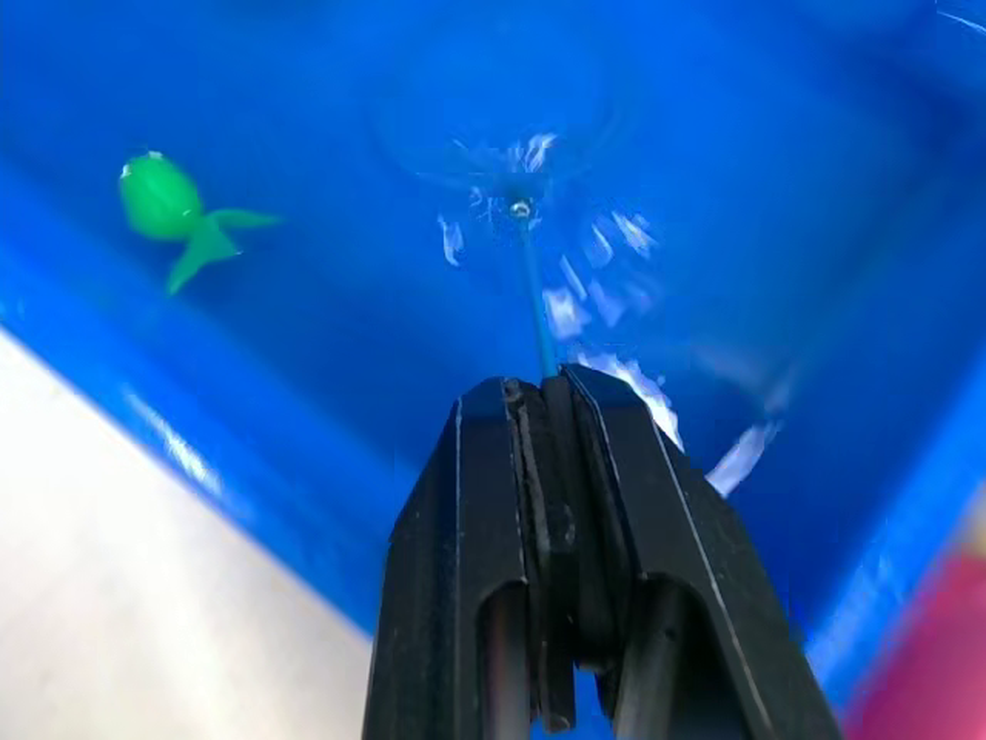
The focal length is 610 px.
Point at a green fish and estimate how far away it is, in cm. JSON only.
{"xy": [162, 204], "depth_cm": 15.5}
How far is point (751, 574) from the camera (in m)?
0.056
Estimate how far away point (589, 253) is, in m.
0.162
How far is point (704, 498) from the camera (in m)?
0.063
